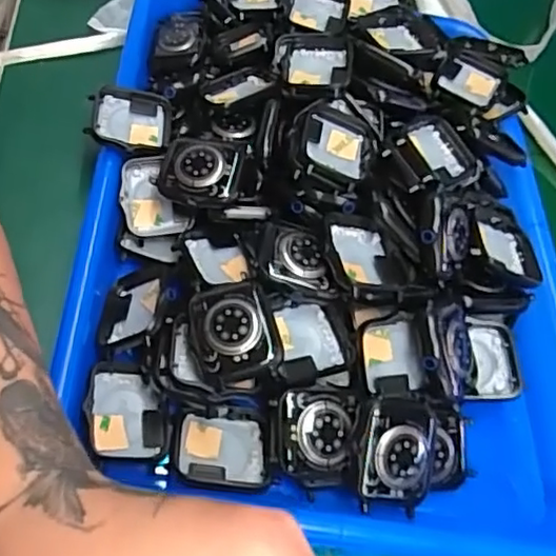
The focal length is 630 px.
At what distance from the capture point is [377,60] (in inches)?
14.27

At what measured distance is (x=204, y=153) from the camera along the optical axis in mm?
319

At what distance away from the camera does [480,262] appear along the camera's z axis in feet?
1.14

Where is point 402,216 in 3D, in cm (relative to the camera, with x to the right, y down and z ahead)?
(5.9, -3.3, 32.3)

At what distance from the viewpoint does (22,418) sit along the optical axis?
0.21 m

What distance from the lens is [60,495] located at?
0.621 feet

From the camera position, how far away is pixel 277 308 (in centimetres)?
31.0

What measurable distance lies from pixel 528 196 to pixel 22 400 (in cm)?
29.6

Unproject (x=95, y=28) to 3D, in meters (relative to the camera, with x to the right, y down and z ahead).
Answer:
(-0.122, -0.167, 0.390)

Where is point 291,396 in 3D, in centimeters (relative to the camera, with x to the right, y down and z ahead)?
(0.3, 4.8, 29.3)

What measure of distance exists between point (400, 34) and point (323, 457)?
0.25 meters

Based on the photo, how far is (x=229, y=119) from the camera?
340 millimetres

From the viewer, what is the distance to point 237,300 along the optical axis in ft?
0.96

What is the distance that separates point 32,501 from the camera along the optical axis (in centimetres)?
18.9
